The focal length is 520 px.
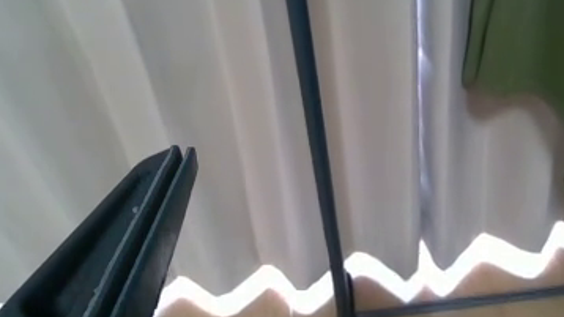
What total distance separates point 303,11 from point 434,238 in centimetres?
55.8

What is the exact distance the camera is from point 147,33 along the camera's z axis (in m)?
0.694

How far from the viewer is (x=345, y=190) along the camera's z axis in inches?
35.46

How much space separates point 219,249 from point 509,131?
55.3cm

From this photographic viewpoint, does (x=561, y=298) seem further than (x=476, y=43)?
Yes

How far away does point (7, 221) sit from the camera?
922 mm

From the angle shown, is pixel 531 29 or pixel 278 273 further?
pixel 278 273

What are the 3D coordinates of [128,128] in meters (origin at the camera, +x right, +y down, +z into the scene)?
(-0.234, -0.045, 0.817)

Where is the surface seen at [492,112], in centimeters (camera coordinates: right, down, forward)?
(33.0, -7.2, 76.8)

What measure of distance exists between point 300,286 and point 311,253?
0.282 feet

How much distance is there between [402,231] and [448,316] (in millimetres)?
176

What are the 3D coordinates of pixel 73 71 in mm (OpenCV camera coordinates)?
(-296, -123, 770)

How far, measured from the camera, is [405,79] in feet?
2.341

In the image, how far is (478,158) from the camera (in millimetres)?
830

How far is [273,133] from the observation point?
797mm

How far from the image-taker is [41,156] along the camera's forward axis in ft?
2.742

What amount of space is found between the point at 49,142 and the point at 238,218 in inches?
12.80

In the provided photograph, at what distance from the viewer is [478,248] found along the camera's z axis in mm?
958

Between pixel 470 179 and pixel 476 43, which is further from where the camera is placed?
pixel 470 179

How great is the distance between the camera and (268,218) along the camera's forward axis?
93.5cm

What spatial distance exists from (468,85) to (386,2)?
0.560 feet
